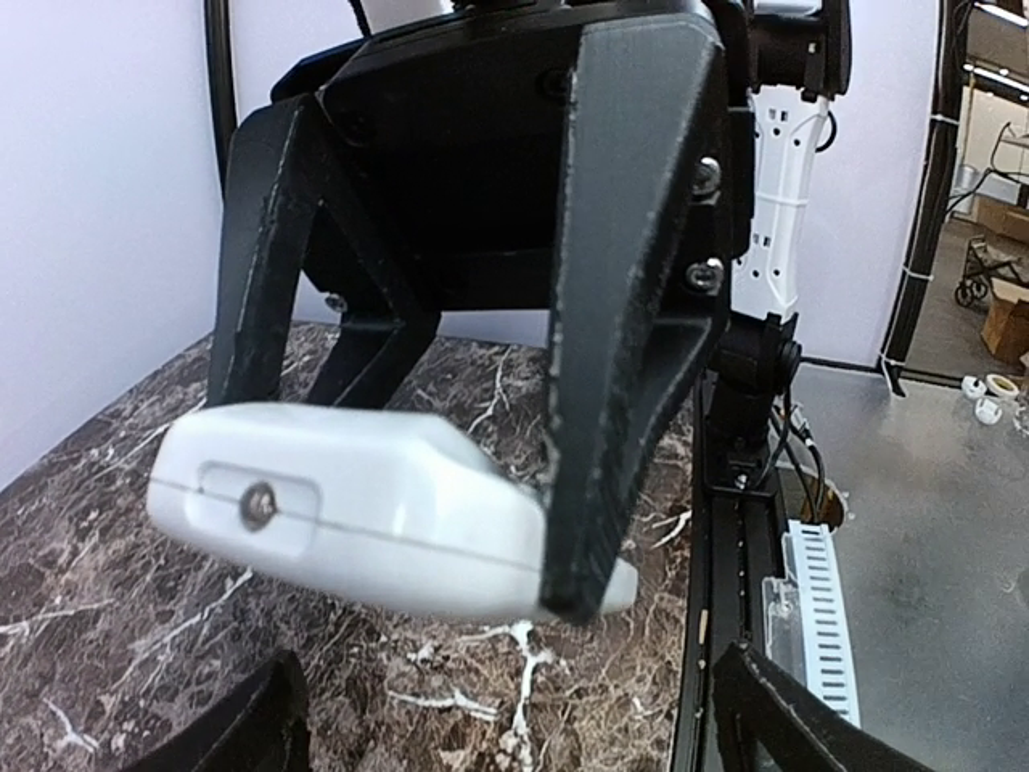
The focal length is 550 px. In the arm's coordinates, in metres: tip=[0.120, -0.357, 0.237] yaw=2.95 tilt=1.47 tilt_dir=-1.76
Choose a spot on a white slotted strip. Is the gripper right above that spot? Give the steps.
White slotted strip: at (827, 636)
Spot straight below the gripper: (514, 680)
Offset right in the image ≈ 0.228 m
Offset up in the image ≈ 0.137 m
Image right, in the arm's axes = (cos(yaw), sin(yaw)) = (cos(2.95), sin(2.95)) = (-0.982, 0.190)
Image up, in the arm's axes = (-sin(yaw), cos(yaw)) = (-0.190, -0.982)
Move = offset right × image right + offset up × image up = 0.228 × (-0.982, 0.190) + 0.137 × (-0.190, -0.982) = (-0.250, -0.091) m
New position = tip + move = (0.120, -0.357) + (-0.250, -0.091) = (-0.130, -0.448) m
Length of the move = √((-0.250)² + (-0.091)²) = 0.266 m
Lined up (within 0.02 m)? 0.266 ≥ 0.02, so no
